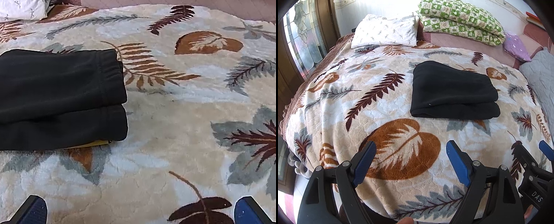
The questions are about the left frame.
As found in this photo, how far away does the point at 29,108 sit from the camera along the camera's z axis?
215mm

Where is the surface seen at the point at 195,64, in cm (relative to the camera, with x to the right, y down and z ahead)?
(9.6, -7.9, 36.3)

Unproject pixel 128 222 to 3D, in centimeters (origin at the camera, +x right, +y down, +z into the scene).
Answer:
(-0.8, 9.1, 17.1)

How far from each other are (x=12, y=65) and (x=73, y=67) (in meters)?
0.086

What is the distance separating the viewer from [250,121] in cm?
26.5

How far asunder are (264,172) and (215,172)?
0.055 m

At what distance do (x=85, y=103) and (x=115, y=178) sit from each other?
7.8 centimetres

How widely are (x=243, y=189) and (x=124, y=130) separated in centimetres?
12.9

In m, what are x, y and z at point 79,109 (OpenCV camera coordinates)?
(-0.058, -0.003, 0.218)

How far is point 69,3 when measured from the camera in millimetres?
617

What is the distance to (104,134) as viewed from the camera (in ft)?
0.692

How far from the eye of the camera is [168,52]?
0.392m

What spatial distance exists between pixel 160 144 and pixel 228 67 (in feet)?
0.694

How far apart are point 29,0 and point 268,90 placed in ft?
1.960

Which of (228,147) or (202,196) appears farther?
(228,147)

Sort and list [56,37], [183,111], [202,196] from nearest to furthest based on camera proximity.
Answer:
[202,196]
[183,111]
[56,37]

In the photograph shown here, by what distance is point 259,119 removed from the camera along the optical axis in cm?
26.7

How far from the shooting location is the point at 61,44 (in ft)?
1.394

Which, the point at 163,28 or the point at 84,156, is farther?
the point at 163,28

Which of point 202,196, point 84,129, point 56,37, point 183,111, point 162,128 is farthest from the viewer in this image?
point 56,37

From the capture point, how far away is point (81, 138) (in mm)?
208

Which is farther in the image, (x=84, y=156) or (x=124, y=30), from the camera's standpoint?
(x=124, y=30)

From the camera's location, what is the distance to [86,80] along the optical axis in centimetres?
24.2
